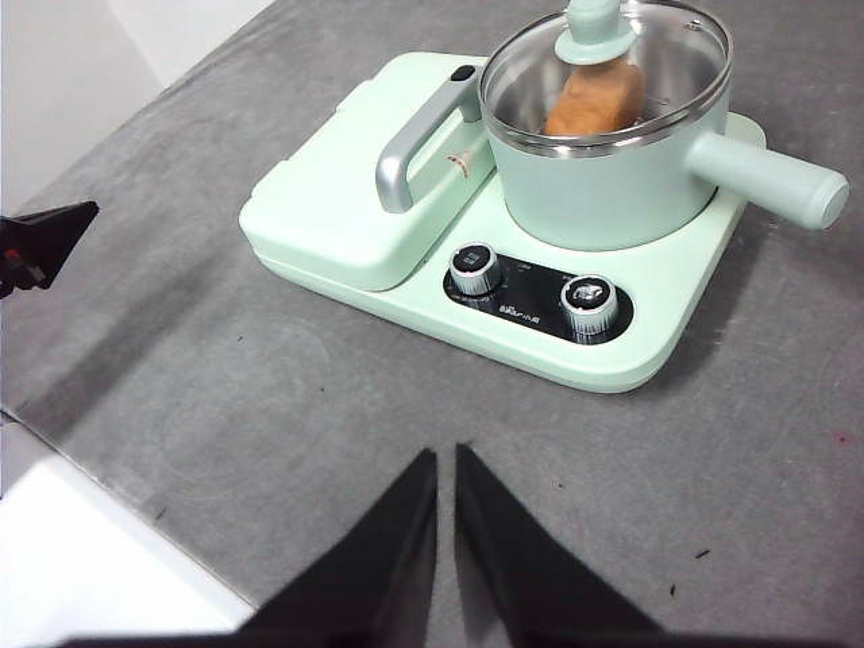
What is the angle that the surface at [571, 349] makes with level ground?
approximately 12 degrees
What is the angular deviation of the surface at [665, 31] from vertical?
approximately 37 degrees
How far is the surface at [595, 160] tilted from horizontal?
approximately 85 degrees
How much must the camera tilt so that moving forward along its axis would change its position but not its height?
approximately 48 degrees
